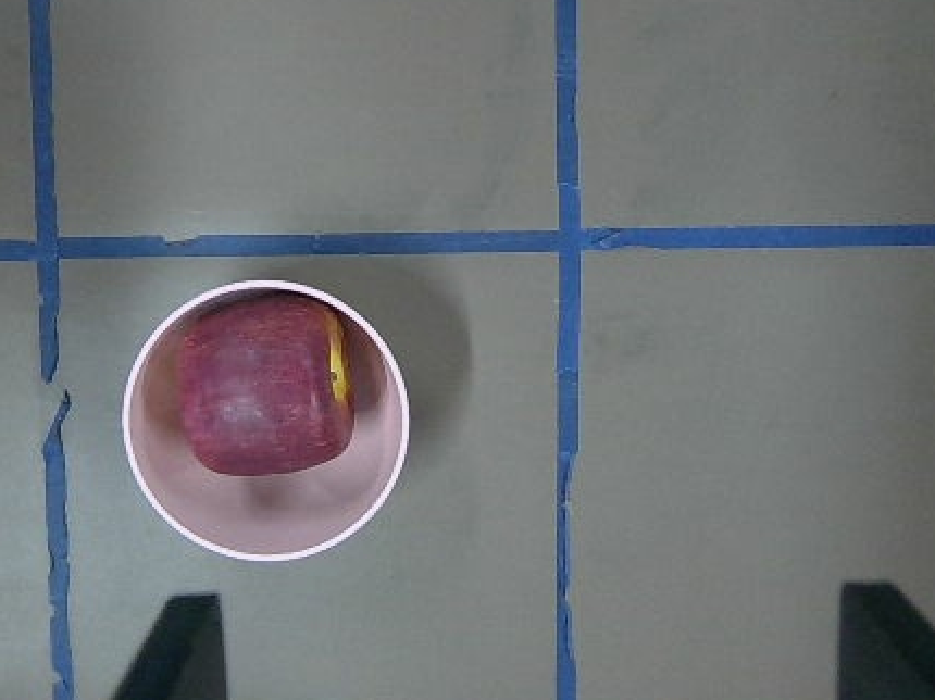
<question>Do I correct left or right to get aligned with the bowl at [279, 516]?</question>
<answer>left</answer>
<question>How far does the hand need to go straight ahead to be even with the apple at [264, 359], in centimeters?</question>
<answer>25.3</answer>
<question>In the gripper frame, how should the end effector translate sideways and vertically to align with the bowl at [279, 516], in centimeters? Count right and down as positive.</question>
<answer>-9.1, 9.1</answer>
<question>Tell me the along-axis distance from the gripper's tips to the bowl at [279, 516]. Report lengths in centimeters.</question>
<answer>28.1</answer>
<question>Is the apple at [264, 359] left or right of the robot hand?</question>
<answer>left</answer>
